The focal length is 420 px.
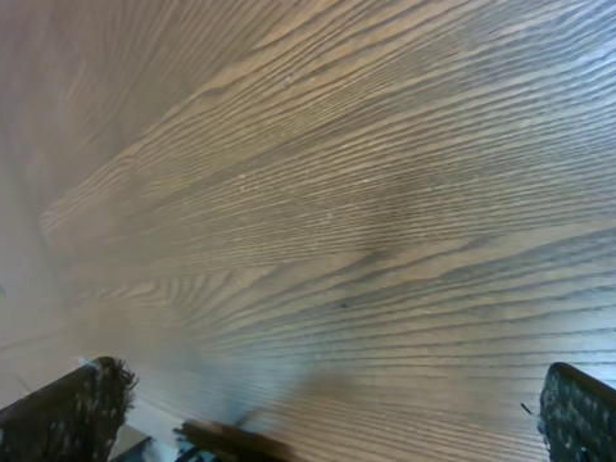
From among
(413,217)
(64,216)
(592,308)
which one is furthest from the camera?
(64,216)

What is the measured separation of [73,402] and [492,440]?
24.9 cm

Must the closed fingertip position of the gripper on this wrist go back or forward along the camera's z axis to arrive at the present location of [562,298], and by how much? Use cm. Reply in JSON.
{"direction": "forward", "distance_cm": 10.2}

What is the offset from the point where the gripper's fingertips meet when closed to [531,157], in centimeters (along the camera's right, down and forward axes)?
(10.0, -7.0, 9.6)

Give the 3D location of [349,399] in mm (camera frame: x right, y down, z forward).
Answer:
(34, 134, 331)

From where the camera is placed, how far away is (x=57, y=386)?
0.260 ft

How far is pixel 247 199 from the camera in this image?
358 millimetres

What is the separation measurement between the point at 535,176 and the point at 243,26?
23.1 cm

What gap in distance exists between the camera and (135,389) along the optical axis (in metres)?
0.706

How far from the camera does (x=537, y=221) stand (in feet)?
0.645

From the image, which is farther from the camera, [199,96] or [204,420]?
[204,420]

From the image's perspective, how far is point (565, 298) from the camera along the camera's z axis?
196 millimetres

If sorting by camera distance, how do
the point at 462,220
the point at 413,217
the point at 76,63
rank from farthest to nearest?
the point at 76,63, the point at 413,217, the point at 462,220

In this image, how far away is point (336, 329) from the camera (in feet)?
1.051

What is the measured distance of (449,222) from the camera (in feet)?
0.756

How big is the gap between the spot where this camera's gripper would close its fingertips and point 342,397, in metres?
0.262

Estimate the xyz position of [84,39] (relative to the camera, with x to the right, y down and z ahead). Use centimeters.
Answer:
(-26.0, -22.4, 50.3)

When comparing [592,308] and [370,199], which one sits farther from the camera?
[370,199]

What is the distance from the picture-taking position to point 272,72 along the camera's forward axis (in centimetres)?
29.9

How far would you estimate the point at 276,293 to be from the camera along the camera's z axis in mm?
363

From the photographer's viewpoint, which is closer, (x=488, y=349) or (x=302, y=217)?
(x=488, y=349)

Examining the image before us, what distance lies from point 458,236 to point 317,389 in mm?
200

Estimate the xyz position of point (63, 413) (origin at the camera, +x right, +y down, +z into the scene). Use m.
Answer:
(-0.042, 0.031, 0.074)

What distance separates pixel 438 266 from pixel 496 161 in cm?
7.1

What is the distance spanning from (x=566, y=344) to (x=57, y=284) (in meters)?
0.912

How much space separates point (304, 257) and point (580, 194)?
0.643ft

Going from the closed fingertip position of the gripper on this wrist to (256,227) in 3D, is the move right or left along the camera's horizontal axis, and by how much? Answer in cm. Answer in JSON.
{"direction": "left", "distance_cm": 5.1}
